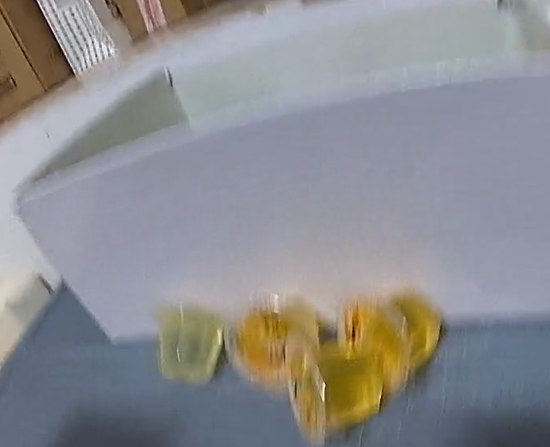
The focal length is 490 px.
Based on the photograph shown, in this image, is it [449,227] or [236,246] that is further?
[236,246]

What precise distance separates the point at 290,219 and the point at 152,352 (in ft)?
0.45

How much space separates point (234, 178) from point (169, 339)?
10.3 cm

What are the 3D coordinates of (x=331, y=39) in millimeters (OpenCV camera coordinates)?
(40, -143, 355)

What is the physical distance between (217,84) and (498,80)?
0.965 ft

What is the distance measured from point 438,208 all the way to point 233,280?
4.16 inches

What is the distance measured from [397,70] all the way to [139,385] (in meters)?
0.28

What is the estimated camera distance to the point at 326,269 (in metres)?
0.22

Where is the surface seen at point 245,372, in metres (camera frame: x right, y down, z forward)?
(-0.016, 0.075, 0.240)

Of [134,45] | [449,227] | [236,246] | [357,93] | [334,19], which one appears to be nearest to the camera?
[357,93]

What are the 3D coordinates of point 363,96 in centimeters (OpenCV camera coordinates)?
(2.9, -4.5, 16.5)

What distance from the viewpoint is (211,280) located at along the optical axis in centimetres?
24.4

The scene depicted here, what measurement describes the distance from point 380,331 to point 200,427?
100mm

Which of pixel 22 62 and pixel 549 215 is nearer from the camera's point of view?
pixel 549 215

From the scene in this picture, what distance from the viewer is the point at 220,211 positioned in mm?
214

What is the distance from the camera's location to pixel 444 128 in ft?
0.54

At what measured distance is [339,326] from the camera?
238 mm

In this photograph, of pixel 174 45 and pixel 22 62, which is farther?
pixel 22 62

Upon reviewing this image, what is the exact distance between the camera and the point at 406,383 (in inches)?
7.79

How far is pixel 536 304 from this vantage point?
0.643ft

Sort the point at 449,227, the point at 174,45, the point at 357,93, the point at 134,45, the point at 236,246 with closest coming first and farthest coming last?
the point at 357,93 < the point at 449,227 < the point at 236,246 < the point at 174,45 < the point at 134,45

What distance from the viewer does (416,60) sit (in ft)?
1.12

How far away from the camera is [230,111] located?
41.7cm
